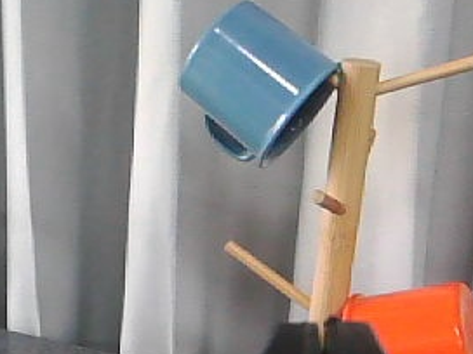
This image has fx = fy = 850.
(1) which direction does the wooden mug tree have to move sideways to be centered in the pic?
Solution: left
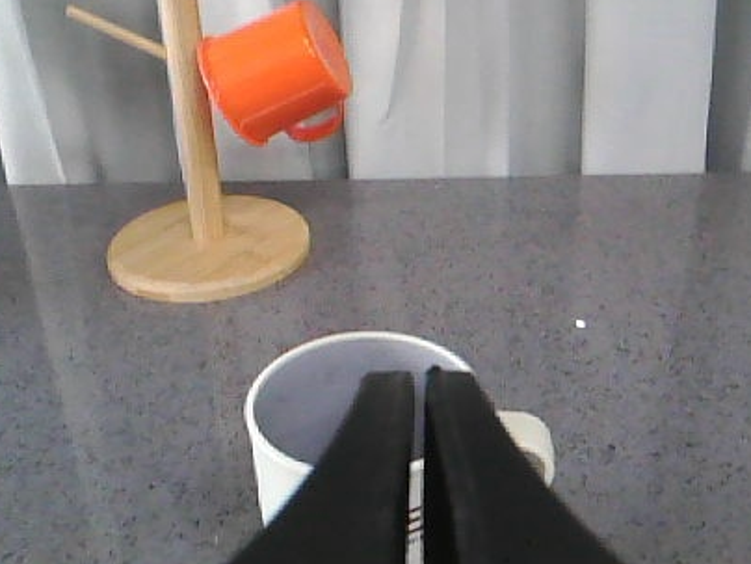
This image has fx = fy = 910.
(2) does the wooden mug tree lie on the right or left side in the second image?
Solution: left
